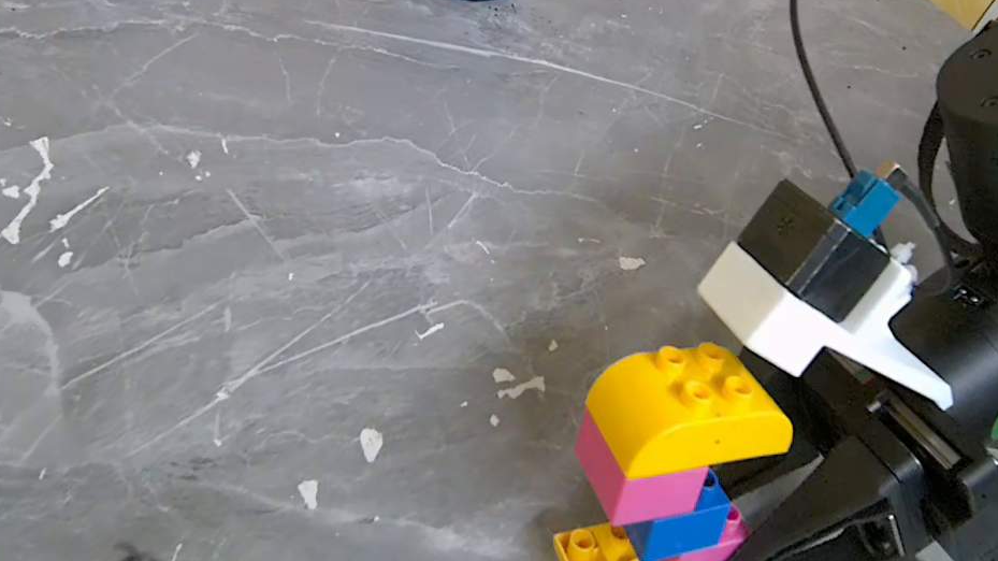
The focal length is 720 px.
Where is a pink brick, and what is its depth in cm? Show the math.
Location: (635, 498)
Endpoints: (576, 457), (692, 511)
Span in pixels = √((692 − 576)² + (511 − 457)²) = 128 px
Physical span ≈ 3.8 cm
Distance from the camera = focal length × physical span / span in pixels = 720 × 3.8 / 128 = 21.4 cm
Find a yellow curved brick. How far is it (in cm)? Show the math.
Location: (678, 404)
Endpoints: (596, 423), (765, 392)
Span in pixels = √((765 − 596)² + (423 − 392)²) = 172 px
Physical span ≈ 5.1 cm
Distance from the camera = focal length × physical span / span in pixels = 720 × 5.1 / 172 = 21.3 cm
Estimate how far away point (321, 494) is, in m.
0.281
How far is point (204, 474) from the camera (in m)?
0.275
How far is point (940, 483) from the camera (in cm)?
23.3
